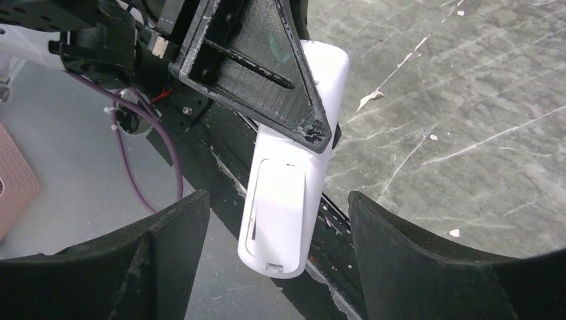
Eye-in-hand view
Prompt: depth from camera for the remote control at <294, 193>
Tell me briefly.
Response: I'd estimate 16.1 centimeters.

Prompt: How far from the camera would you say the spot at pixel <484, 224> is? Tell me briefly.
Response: That's 30.3 centimeters.

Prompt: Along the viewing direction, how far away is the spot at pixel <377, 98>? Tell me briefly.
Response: Approximately 34.3 centimeters.

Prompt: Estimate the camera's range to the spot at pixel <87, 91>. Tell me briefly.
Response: It's about 47.7 centimeters away.

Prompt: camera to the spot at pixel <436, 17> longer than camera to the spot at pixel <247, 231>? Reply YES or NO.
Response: YES

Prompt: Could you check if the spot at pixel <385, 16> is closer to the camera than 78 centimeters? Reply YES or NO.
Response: YES

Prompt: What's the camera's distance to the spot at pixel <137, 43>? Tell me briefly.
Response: 36.7 centimeters.

